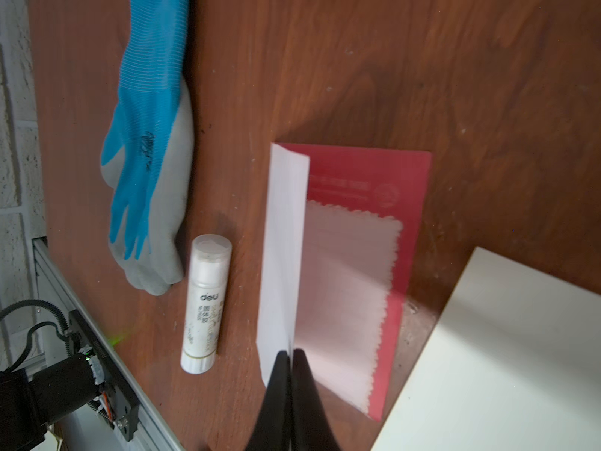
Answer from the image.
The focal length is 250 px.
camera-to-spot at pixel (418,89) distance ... 0.10m
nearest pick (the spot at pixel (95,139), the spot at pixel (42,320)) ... the spot at pixel (95,139)
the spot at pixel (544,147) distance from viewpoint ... 0.09m
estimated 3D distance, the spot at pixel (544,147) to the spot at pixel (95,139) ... 0.36m
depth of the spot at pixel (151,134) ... 0.19m
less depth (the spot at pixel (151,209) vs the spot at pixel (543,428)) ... the spot at pixel (543,428)
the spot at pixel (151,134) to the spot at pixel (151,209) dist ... 0.05m
